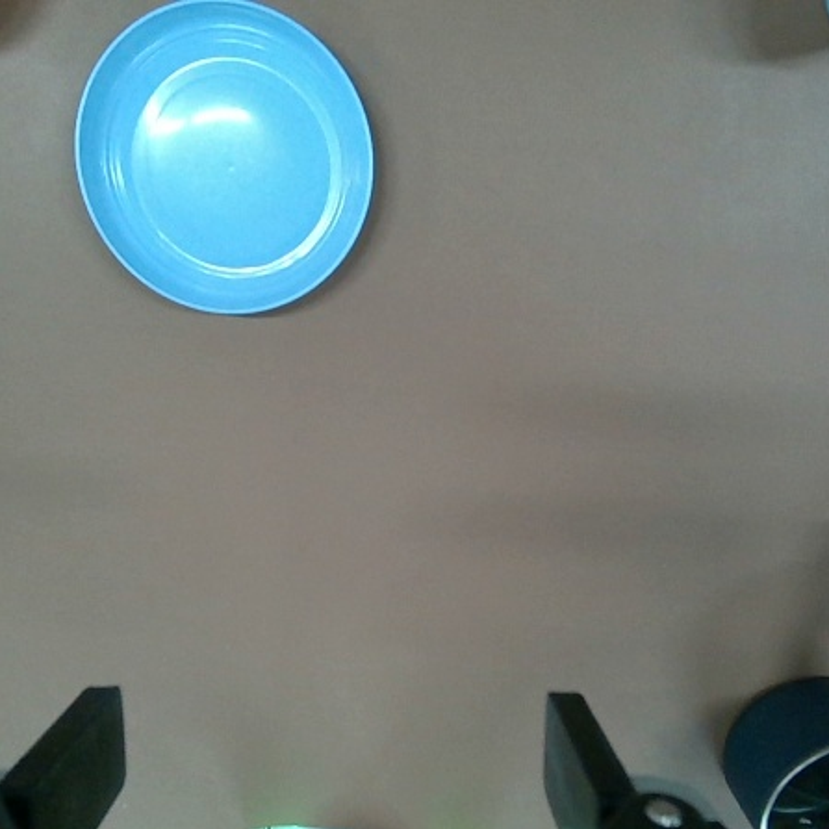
How far is the blue plate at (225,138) from where the fingertips are in cm? Answer: 43.7 centimetres.
